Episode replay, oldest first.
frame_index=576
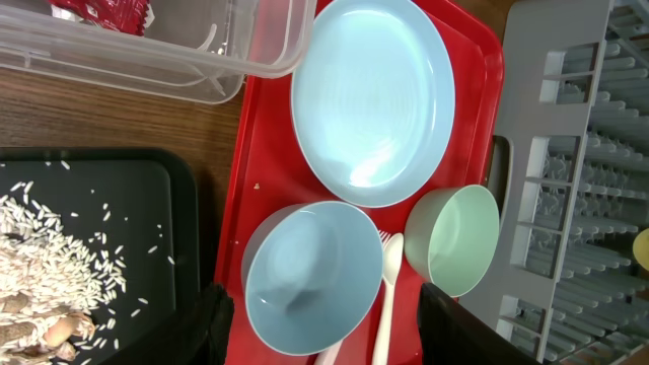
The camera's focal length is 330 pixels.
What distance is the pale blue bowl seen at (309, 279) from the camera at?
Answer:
It's roughly 29.0 cm from the lens.
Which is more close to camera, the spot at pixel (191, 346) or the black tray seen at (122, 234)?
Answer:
Looks like the spot at pixel (191, 346).
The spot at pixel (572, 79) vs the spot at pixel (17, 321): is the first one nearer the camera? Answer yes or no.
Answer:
no
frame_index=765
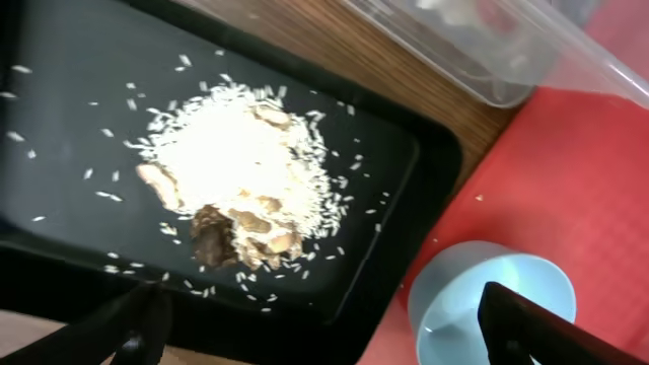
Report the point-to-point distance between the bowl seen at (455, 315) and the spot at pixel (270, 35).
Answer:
Approximately 25.4 cm.
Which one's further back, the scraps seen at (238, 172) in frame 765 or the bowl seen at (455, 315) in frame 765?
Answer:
The bowl is further away.
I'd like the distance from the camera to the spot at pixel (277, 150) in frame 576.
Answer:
I'd say 26.2 cm.
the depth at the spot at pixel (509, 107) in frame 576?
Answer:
The spot at pixel (509, 107) in frame 576 sits about 39.4 cm away.
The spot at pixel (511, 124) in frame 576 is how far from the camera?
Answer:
39.2 cm or so.
